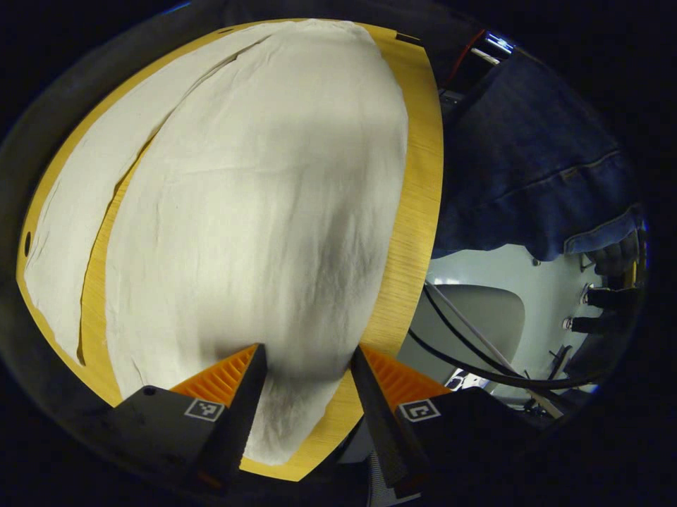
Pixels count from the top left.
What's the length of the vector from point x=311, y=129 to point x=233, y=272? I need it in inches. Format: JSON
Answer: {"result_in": 5.4}
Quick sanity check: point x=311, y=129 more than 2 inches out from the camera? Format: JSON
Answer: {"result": true}
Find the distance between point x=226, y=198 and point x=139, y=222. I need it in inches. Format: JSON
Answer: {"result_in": 3.3}
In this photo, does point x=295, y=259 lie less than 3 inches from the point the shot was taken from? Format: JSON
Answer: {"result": false}
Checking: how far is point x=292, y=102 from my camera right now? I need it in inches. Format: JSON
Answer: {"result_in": 6.1}
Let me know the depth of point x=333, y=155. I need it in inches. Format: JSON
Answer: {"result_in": 5.9}
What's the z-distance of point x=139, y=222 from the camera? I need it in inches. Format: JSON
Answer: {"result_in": 5.0}
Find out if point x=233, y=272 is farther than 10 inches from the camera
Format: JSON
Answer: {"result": false}
